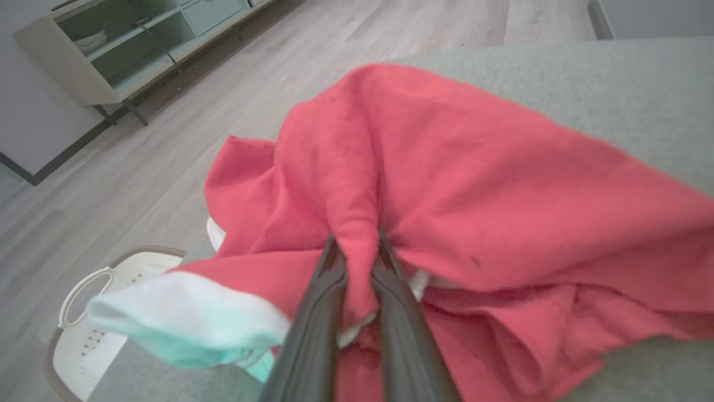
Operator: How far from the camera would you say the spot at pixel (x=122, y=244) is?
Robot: The spot at pixel (x=122, y=244) sits about 31.2 in away.
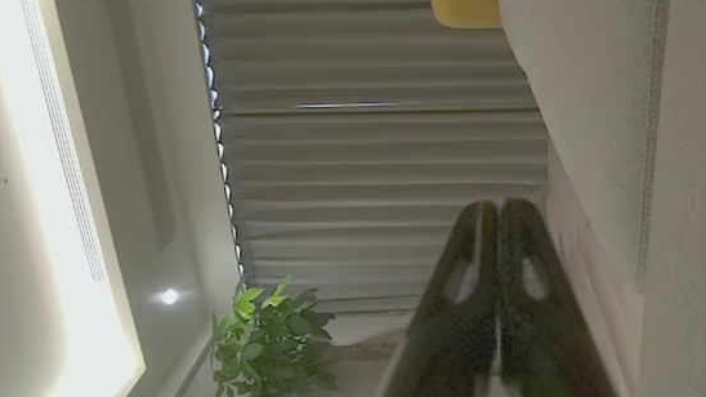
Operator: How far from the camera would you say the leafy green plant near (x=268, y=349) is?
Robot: The leafy green plant near (x=268, y=349) sits about 138.8 in away.
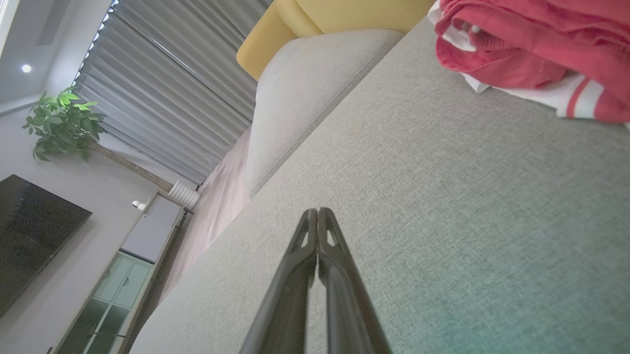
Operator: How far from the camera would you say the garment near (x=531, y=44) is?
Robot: The garment near (x=531, y=44) sits about 4.8 in away.
